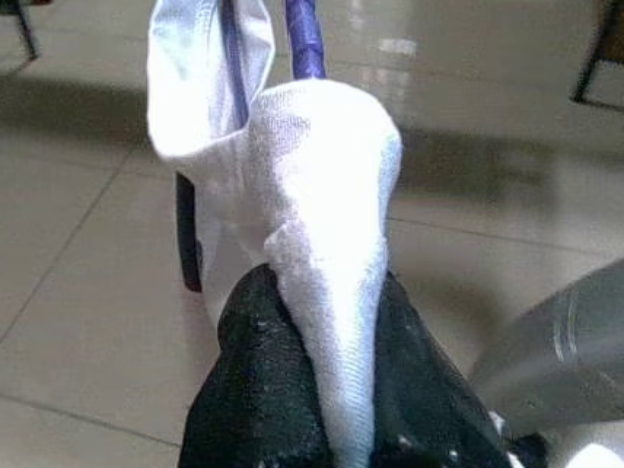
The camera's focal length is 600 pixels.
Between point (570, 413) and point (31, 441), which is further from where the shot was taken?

point (31, 441)

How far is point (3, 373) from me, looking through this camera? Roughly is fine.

36 inches

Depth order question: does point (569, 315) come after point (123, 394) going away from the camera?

no

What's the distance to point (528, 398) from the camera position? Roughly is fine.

19 inches

